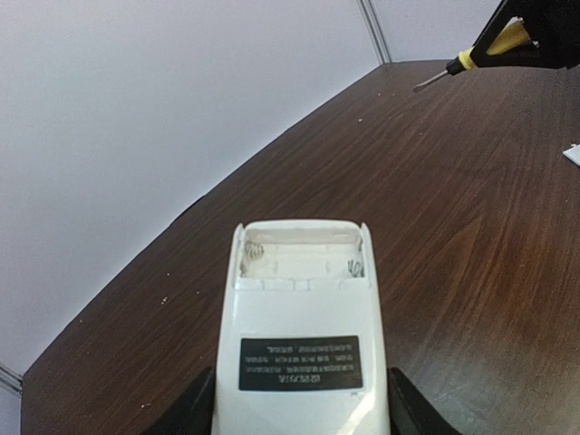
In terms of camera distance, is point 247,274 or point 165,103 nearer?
point 247,274

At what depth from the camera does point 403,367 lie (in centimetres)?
18.4

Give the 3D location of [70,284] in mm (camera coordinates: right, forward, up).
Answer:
(-405, 432, -103)

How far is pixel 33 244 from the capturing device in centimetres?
38.0

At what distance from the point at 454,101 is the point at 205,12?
0.471m

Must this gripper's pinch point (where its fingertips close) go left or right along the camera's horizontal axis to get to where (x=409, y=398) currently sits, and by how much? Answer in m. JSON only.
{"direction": "right", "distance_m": 0.030}

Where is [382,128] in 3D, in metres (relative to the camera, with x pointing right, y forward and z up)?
(0.132, 0.443, 0.152)

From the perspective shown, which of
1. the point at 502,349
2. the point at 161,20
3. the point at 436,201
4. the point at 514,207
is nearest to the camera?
the point at 502,349

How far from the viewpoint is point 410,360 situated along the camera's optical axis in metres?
0.186

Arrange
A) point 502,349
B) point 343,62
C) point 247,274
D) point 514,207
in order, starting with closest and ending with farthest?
point 247,274
point 502,349
point 514,207
point 343,62

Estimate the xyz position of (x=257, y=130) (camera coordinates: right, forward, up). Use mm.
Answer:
(-80, 583, 189)

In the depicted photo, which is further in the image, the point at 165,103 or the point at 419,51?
the point at 419,51

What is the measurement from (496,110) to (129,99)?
0.578 m

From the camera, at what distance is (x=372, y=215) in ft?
1.018

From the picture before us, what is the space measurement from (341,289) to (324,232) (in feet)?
0.089

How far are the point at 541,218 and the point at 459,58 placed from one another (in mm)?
160

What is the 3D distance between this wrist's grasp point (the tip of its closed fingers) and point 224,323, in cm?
3.3

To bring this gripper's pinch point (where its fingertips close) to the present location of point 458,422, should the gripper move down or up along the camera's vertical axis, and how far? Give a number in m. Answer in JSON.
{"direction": "down", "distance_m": 0.066}

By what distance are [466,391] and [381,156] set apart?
30.5 centimetres

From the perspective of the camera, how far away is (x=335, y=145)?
0.462 meters

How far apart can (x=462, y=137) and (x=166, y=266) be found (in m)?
0.443

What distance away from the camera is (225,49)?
500 millimetres

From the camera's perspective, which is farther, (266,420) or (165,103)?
(165,103)

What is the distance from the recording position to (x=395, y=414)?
77 mm

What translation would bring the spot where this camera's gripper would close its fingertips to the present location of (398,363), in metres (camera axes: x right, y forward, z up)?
(0.068, 0.095, -0.042)

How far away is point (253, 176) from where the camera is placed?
0.502 metres

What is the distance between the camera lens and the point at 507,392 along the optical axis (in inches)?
5.41
